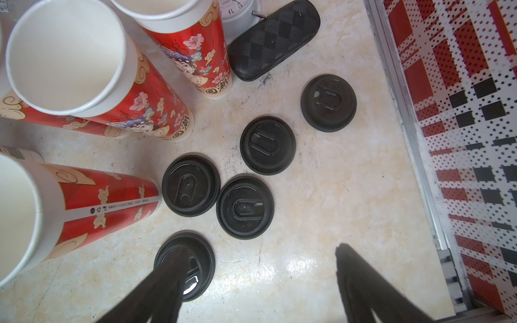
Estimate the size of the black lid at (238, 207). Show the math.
True size ≈ 8.7 cm
Edges: (216, 207), (273, 207)
Apparent size = 273 − 216 = 57 px
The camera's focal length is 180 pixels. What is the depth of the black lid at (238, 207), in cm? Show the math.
Depth = focal length × true size / apparent size = 180 × 8.7 / 57 = 27.5 cm
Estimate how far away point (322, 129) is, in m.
0.291
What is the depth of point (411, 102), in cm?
35.2
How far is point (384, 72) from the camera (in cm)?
31.0
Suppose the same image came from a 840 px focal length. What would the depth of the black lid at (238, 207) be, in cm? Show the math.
Depth = focal length × true size / apparent size = 840 × 8.7 / 57 = 128.2 cm
